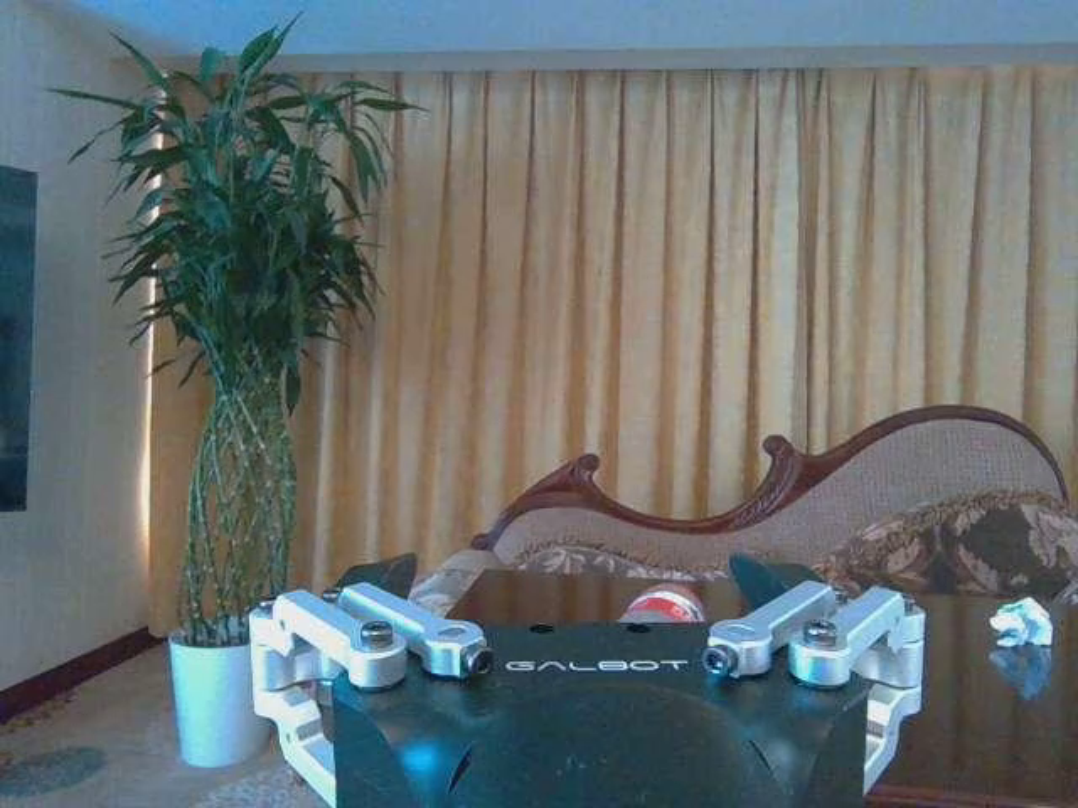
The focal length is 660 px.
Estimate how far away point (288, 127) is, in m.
2.236
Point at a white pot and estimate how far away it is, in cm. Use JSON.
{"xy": [219, 704], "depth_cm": 182.6}
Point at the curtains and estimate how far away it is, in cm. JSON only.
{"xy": [676, 287], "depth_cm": 249.8}
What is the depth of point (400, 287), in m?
2.590
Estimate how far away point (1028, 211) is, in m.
2.409
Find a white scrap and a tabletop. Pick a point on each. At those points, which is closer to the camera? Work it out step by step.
White scrap: pixel (1019, 623), depth ≈ 61.7 cm
Tabletop: pixel (977, 701), depth ≈ 49.3 cm
Compare the depths: 49.3 < 61.7
Closer: tabletop
